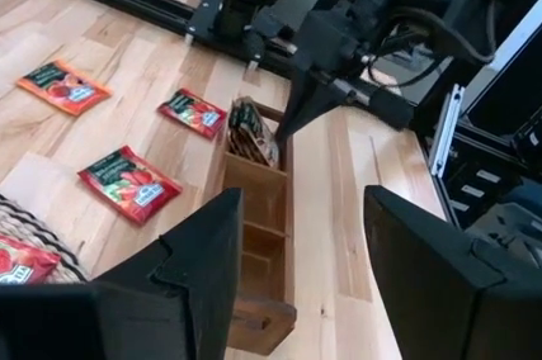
* **width of the red sachet near <121, 176> in scene (centimetres):** 8
* **the orange sachet near <56, 81> width (centimetres):** 8
* **closer one (the red sachet near <121, 176>, the orange sachet near <56, 81>):** red sachet
